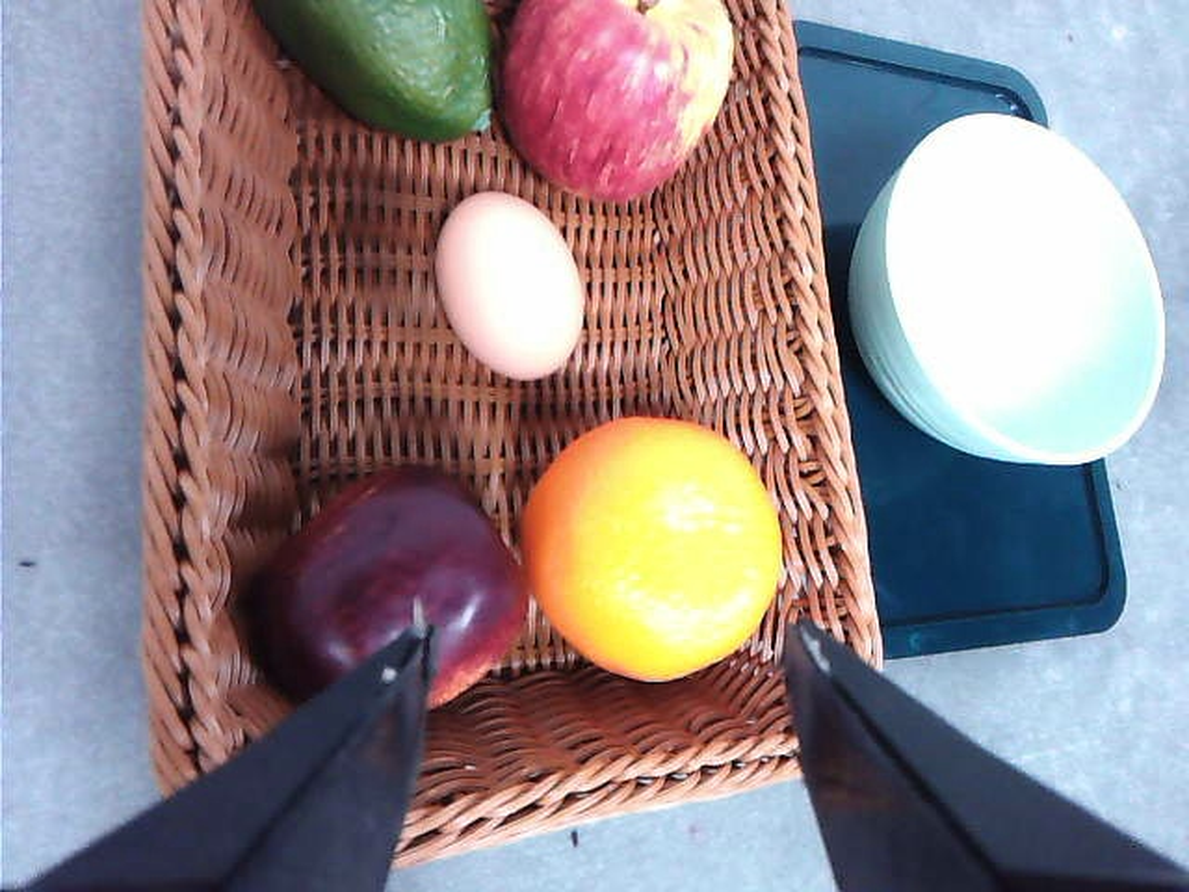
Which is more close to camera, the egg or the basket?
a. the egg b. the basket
b.
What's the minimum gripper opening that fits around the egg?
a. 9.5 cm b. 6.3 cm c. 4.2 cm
c.
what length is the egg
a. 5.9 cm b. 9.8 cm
a.
